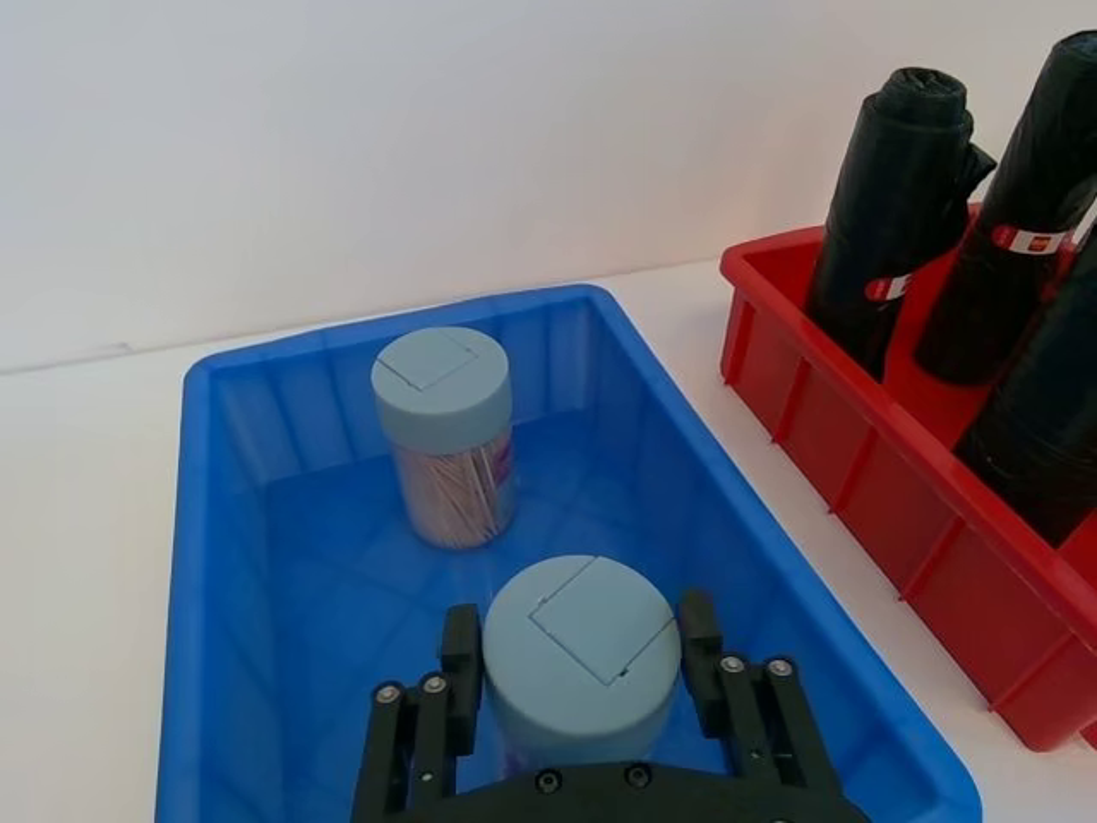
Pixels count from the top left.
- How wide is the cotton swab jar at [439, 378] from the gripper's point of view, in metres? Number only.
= 0.041
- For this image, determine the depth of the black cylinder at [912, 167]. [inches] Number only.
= 9.1
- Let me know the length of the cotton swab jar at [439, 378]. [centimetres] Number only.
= 8.7
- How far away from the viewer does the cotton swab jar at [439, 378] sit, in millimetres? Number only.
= 227
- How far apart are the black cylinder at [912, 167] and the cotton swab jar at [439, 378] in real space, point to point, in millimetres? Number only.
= 178
